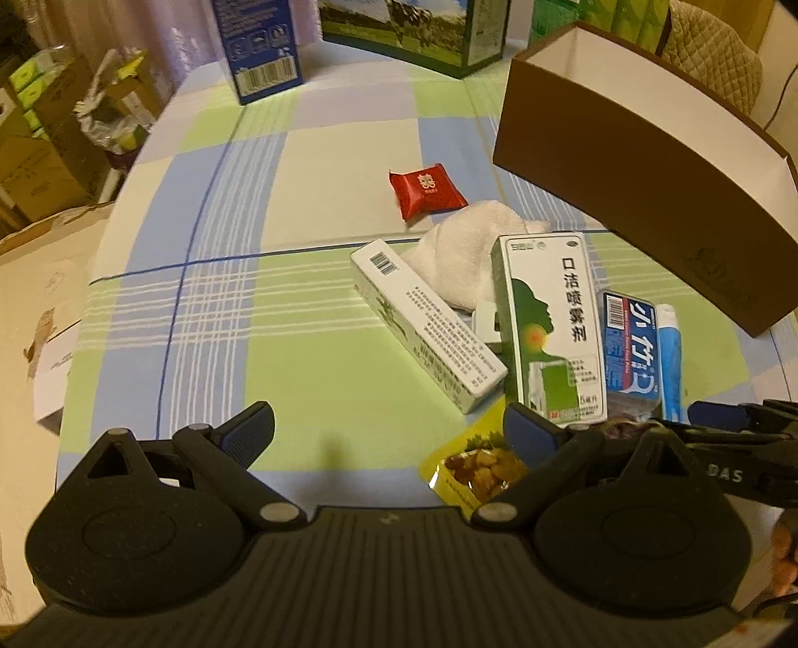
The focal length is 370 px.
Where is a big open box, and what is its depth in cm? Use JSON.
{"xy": [624, 165], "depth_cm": 23.9}
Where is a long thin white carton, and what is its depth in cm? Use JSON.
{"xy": [429, 324], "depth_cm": 21.8}
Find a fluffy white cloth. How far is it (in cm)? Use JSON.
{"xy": [464, 249], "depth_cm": 24.9}
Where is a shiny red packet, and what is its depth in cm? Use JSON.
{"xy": [427, 192], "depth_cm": 28.7}
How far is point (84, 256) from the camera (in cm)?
65.9
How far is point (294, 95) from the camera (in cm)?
40.3
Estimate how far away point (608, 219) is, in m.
0.290
